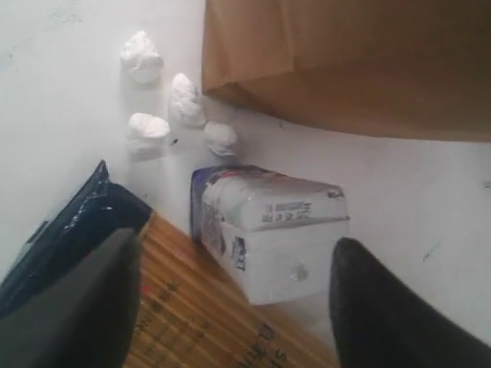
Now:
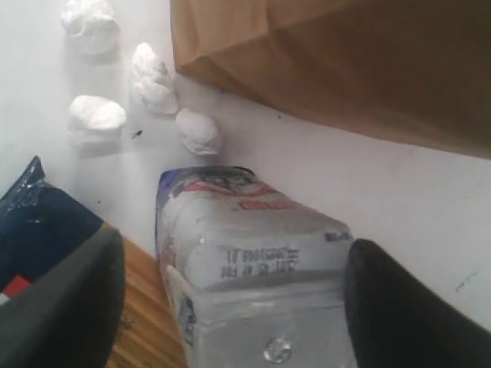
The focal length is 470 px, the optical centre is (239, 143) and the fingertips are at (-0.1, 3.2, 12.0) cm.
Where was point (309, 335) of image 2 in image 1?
[319, 261]
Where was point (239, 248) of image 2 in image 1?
[273, 203]
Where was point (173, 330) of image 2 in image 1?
[208, 290]
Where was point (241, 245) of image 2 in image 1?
[273, 201]
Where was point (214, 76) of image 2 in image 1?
[235, 96]
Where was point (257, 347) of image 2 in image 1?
[286, 269]
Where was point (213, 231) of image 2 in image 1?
[255, 193]
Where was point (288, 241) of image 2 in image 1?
[303, 198]
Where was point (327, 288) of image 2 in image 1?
[331, 228]
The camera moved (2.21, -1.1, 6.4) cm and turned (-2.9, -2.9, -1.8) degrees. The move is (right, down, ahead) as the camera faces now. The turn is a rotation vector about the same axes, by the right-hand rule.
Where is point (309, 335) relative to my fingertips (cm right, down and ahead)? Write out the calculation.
Same point in image 1: (319, 261)
Lens distortion: small
Without the rotation = (319, 261) rotated by (2.9, 2.9, 1.8) degrees = (339, 240)
Shift in y = 240 − 335 = -95 px
Pixels from centre = 240 − 143 = 97 px
Depth = (focal length × move down − pixels from centre × move ahead) ÷ shift = (470 × (-1.1) − 97 × 6.4) ÷ (-95) = (-517 − 620.8) ÷ (-95) = -1137.8 ÷ (-95) = 12.0 cm
Right of the camera = (x − centre x) × depth ÷ focal length = (309 − 239) × 12.0 ÷ 470 = 1.8 cm
Down from the camera = (y − centre y) × depth ÷ focal length = (335 − 143) × 12.0 ÷ 470 = 4.9 cm
From the fingertips = (right, down, depth) − fingertips = (1.8, 4.9, 12.0) − (-0.1, 3.2, 12.0) = (1.9, 1.7, 0.0) cm
Between the fingers? maybe
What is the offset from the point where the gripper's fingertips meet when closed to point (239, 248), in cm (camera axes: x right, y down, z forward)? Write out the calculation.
Same point in image 1: (273, 203)
Lens distortion: small
Without the rotation = (273, 203) rotated by (2.9, 2.9, 1.8) degrees = (295, 181)
Shift in y = 181 − 248 = -67 px
Pixels from centre = 181 − 143 = 38 px
Depth = (focal length × move down − pixels from centre × move ahead) ÷ shift = (470 × (-1.1) − 38 × 6.4) ÷ (-67) = (-517 − 243.2) ÷ (-67) = -760.2 ÷ (-67) = 11.3 cm
Right of the camera = (x − centre x) × depth ÷ focal length = (239 − 239) × 11.3 ÷ 470 = 0.0 cm
Down from the camera = (y − centre y) × depth ÷ focal length = (248 − 143) × 11.3 ÷ 470 = 2.5 cm
From the fingertips = (right, down, depth) − fingertips = (0.0, 2.5, 11.3) − (-0.1, 3.2, 12.0) = (0.1, -0.7, -0.7) cm
Between the fingers? yes
